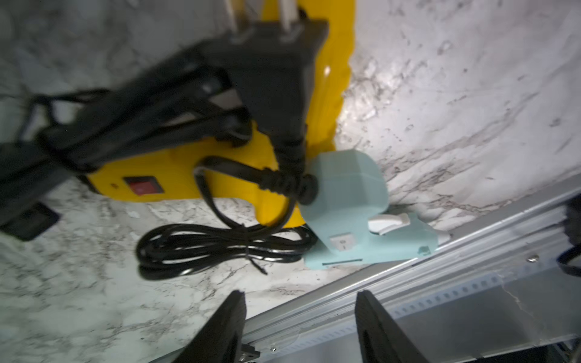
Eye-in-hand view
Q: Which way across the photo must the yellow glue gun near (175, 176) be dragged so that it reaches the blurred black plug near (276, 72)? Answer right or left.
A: Right.
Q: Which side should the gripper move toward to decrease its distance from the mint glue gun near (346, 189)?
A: Right.
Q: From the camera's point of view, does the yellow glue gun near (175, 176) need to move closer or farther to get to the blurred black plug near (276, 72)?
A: Closer.
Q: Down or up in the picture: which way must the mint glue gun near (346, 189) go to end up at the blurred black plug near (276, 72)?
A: Up.
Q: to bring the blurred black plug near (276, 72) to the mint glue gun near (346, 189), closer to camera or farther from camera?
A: Farther.
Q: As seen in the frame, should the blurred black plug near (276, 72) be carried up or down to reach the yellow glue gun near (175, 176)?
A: Down.
